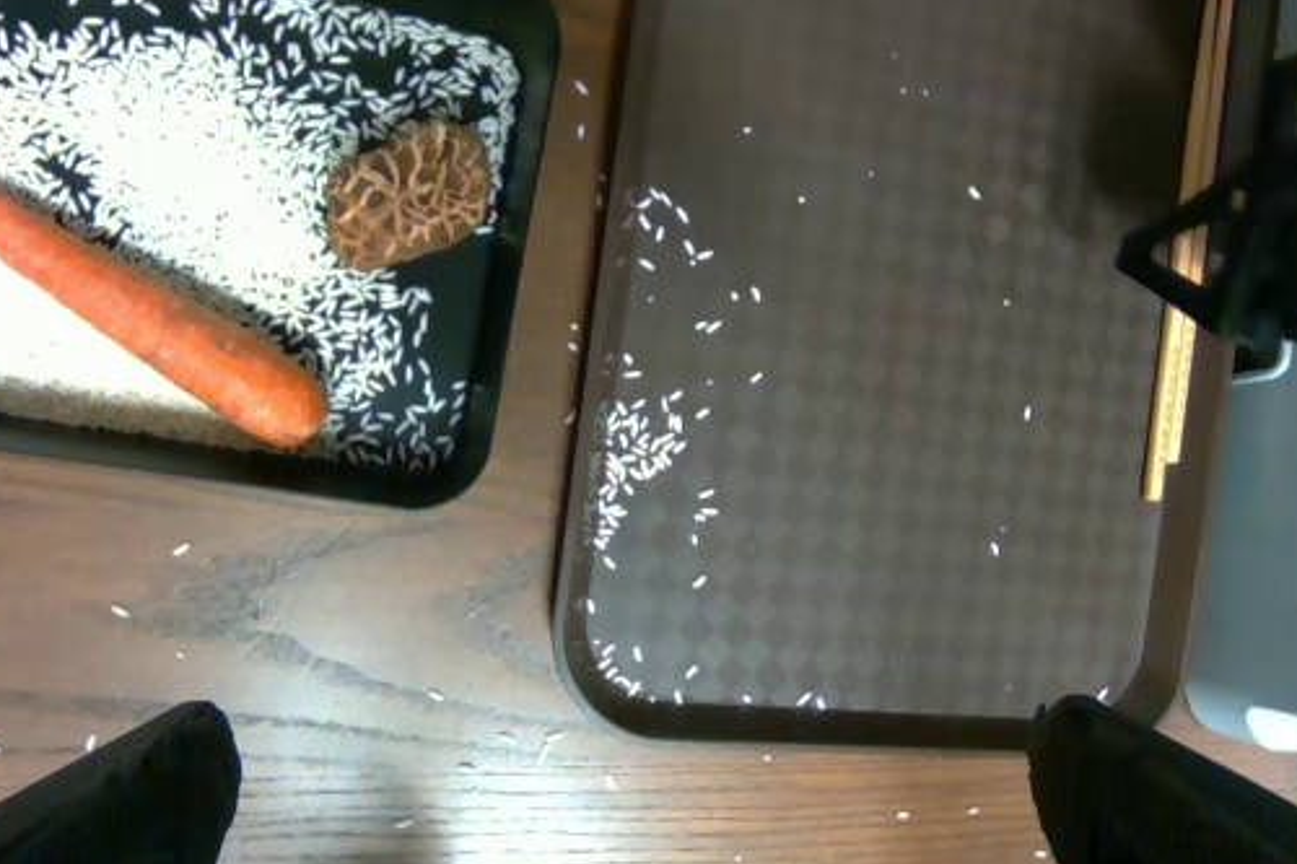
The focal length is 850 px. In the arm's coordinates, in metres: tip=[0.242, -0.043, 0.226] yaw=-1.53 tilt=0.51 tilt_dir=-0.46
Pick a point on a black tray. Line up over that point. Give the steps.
Black tray: at (478, 310)
Spot straight below the gripper: (474, 522)
Offset right in the picture ≈ 0.000 m
Offset up in the picture ≈ 0.080 m
Picture right, in the arm's axes = (cos(yaw), sin(yaw)) = (cos(-1.53), sin(-1.53)) = (0.041, -0.999)
Picture up, in the arm's axes = (-sin(yaw), cos(yaw)) = (0.999, 0.041)
Move = offset right × picture right + offset up × picture up = 0.000 × (0.041, -0.999) + 0.080 × (0.999, 0.041) = (0.080, 0.003) m
Goal = tip + move = (0.242, -0.043) + (0.080, 0.003) = (0.322, -0.040) m
Distance to move = √(0.080² + 0.003²) = 0.080 m
Lined up before the move (within 0.02 m)? 0.080 ≥ 0.02, so no
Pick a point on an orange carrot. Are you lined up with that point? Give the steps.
Orange carrot: at (211, 356)
Spot straight below the gripper: (474, 522)
Offset right in the picture ≈ -0.087 m
Offset up in the picture ≈ 0.058 m
Picture right, in the arm's axes = (cos(yaw), sin(yaw)) = (cos(-1.53), sin(-1.53)) = (0.041, -0.999)
Picture up, in the arm's axes = (-sin(yaw), cos(yaw)) = (0.999, 0.041)
Move = offset right × picture right + offset up × picture up = -0.087 × (0.041, -0.999) + 0.058 × (0.999, 0.041) = (0.054, 0.089) m
Goal = tip + move = (0.242, -0.043) + (0.054, 0.089) = (0.296, 0.046) m
Distance to move = √(0.054² + 0.089²) = 0.104 m
Lined up (within 0.02 m)? 0.104 ≥ 0.02, so no
